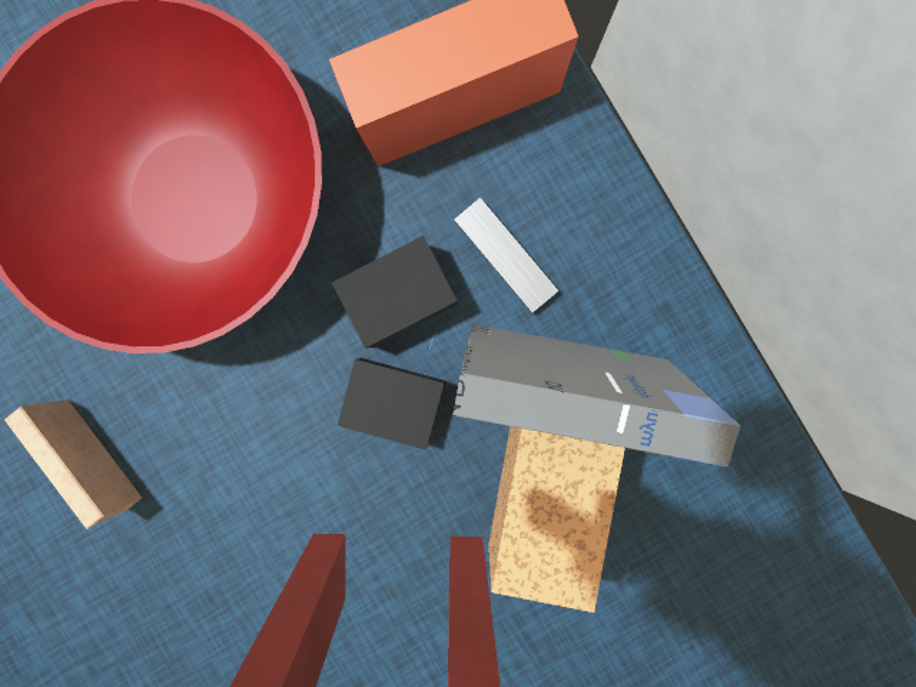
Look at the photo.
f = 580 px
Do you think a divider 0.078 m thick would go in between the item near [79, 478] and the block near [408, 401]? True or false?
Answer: True.
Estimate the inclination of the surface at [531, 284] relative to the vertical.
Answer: ~90°.
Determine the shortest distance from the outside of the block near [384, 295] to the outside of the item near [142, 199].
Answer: ~0.019 m.
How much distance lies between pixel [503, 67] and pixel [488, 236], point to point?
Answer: ~0.079 m.
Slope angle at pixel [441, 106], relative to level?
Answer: ~90°.
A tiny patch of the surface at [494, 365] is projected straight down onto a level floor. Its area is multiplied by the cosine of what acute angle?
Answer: ~77°.
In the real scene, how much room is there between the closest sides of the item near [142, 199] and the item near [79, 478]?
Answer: ~0.050 m.
